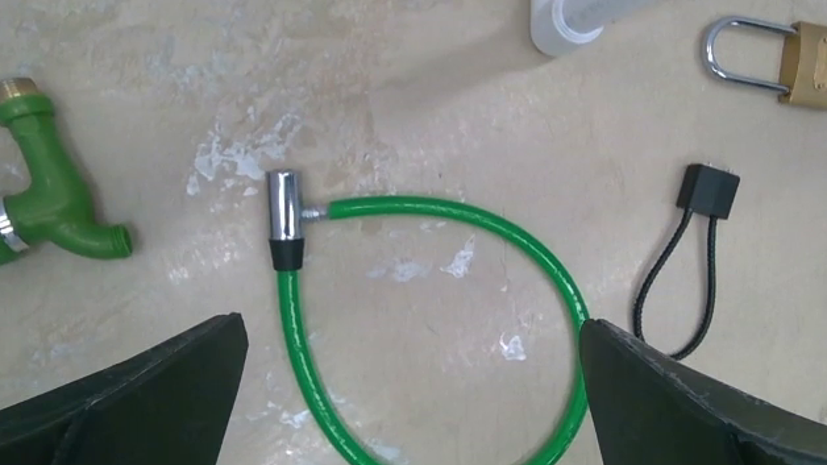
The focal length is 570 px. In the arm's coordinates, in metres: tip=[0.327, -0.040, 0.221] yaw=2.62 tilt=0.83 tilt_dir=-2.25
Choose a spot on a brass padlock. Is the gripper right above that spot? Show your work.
Brass padlock: at (817, 53)
Spot straight below the gripper: (366, 267)
Error right in the image ≈ 0.311 m
Error up in the image ≈ 0.149 m
Image right, in the arm's axes = (cos(yaw), sin(yaw)) = (cos(2.62), sin(2.62)) = (-0.867, 0.498)
Image up, in the arm's axes = (-sin(yaw), cos(yaw)) = (-0.498, -0.867)
Move = error right × image right + error up × image up = 0.311 × (-0.867, 0.498) + 0.149 × (-0.498, -0.867) = (-0.344, 0.026) m
Goal = tip + move = (0.327, -0.040) + (-0.344, 0.026) = (-0.017, -0.014) m
Distance to move = √((-0.344)² + 0.026²) = 0.345 m
Lined up (within 0.02 m)? 0.345 ≥ 0.02, so no
